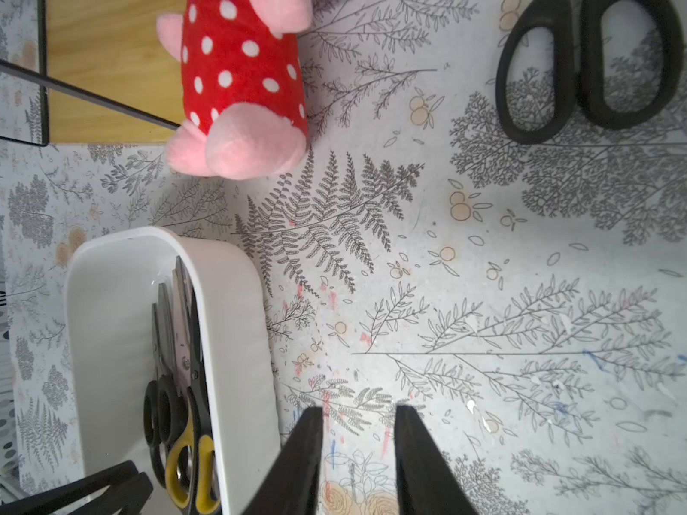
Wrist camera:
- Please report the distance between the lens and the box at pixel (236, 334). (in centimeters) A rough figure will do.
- 19 cm
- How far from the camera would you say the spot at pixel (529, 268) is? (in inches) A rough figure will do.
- 6 in
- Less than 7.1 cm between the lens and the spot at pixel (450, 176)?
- No
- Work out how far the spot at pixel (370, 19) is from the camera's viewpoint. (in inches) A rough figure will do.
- 7 in
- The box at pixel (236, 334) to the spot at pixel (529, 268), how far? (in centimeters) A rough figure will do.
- 18 cm
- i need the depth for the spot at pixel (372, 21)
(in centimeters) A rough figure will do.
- 18 cm
